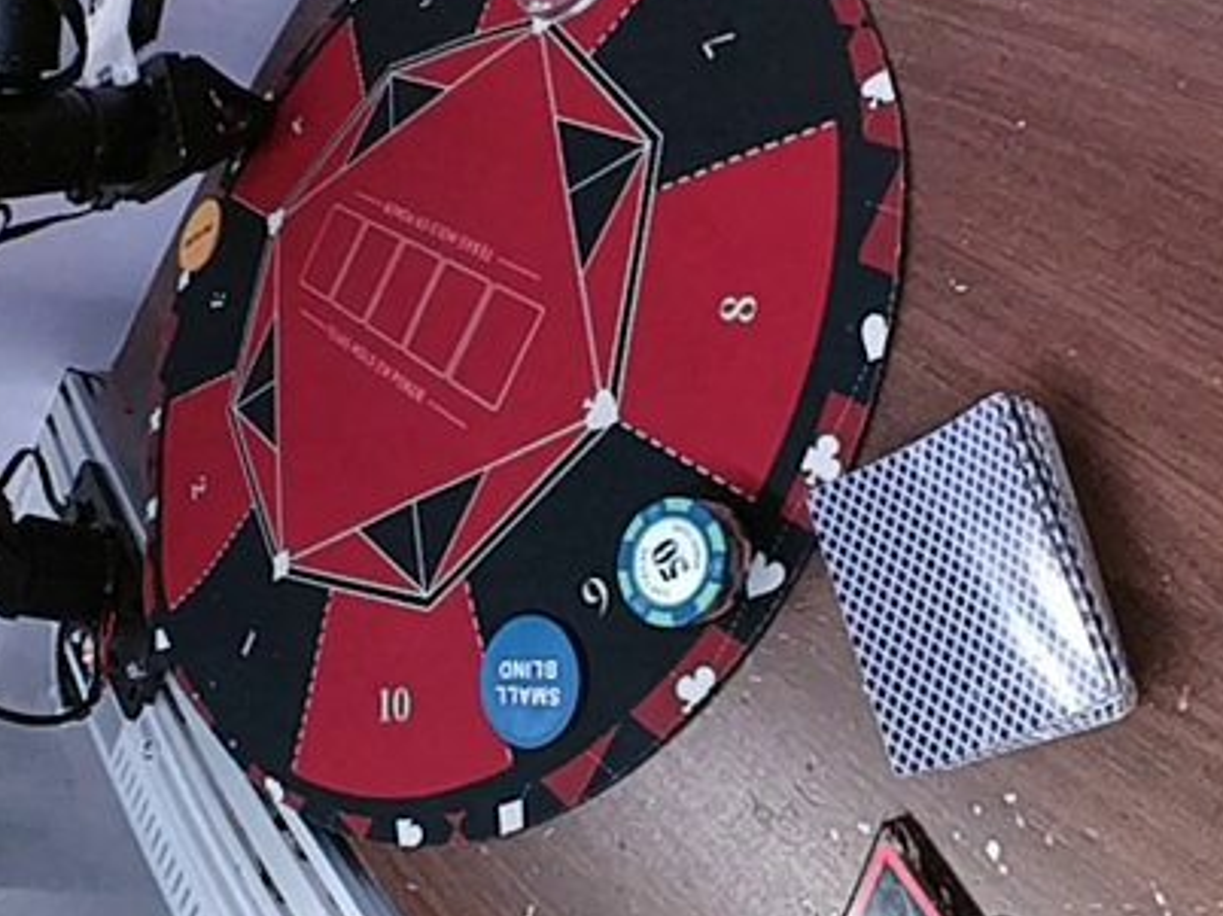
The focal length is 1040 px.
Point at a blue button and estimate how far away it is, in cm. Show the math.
Location: (530, 680)
Endpoints: (530, 616), (530, 750)
Apparent size = 750 - 616 = 134 px
Physical size ≈ 4.9 cm
Depth = focal length * physical size / apparent size = 1040 * 4.9 / 134 = 38.0 cm
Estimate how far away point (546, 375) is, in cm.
39.9
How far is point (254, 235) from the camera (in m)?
0.57
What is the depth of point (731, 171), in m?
0.37
